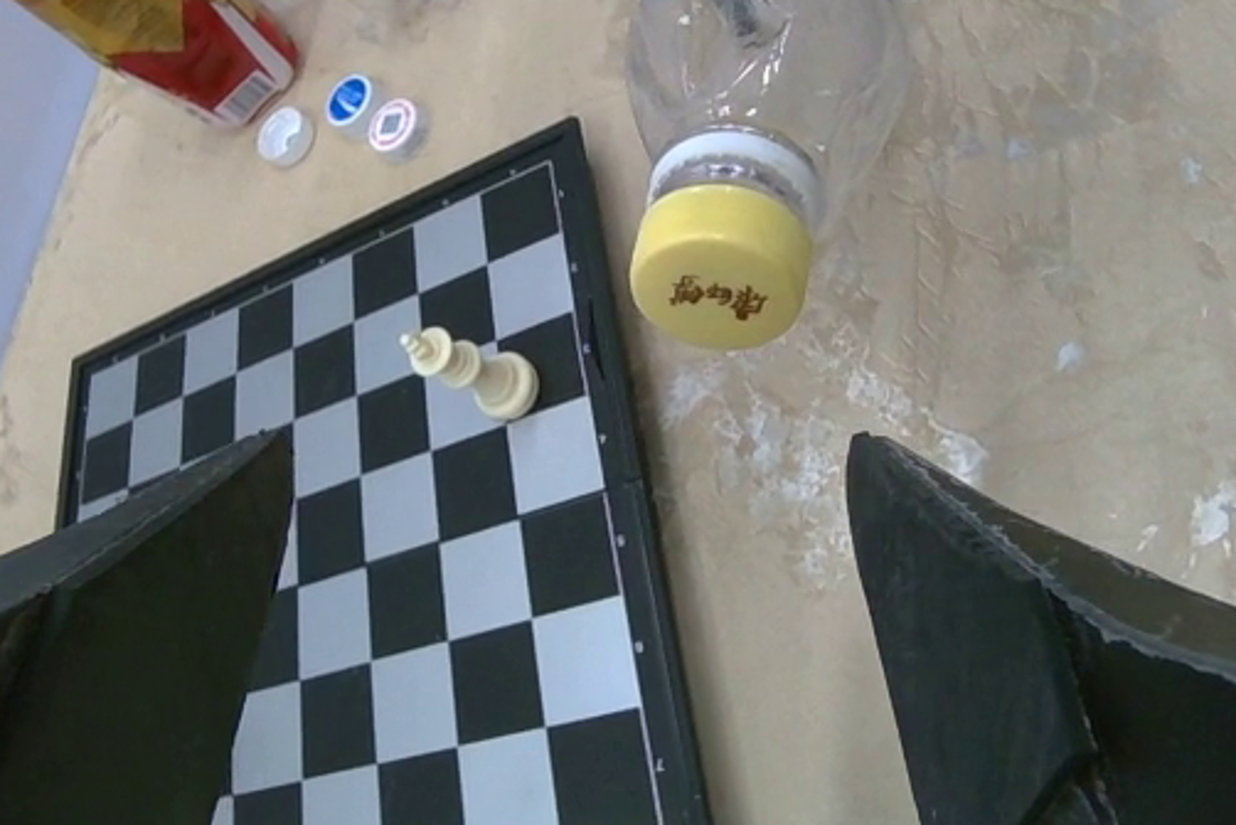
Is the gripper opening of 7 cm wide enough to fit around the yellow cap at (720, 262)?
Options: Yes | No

Yes

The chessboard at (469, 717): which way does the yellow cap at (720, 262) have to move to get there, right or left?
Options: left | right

left

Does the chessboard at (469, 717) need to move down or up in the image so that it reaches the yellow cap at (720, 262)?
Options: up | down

up

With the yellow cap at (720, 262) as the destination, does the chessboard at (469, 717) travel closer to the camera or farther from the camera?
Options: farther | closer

closer

